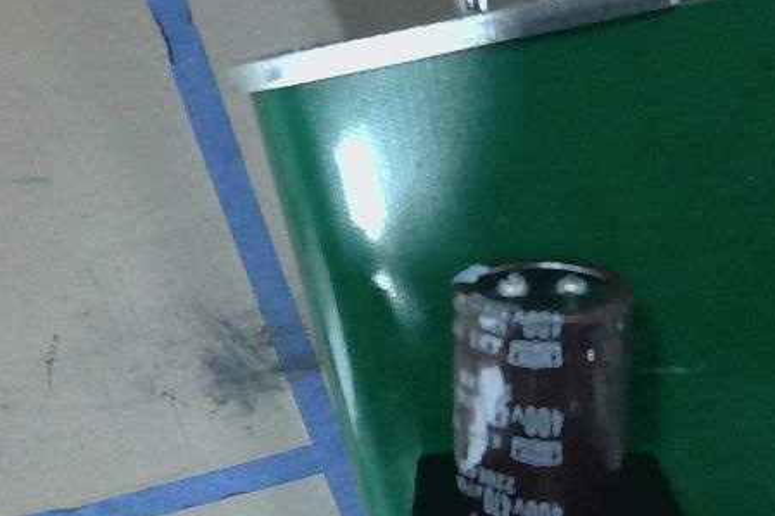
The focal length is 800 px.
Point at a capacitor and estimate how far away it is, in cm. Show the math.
Position in the image: (542, 327)
Edge pixels: (454, 431), (623, 431)
Size in the image = 623 - 454 = 169 px
True size ≈ 2.9 cm
Distance = focal length · true size / size in the image = 800 · 2.9 / 169 = 13.7 cm
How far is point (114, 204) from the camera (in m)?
0.22
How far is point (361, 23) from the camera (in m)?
0.21
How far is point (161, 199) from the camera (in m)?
0.22
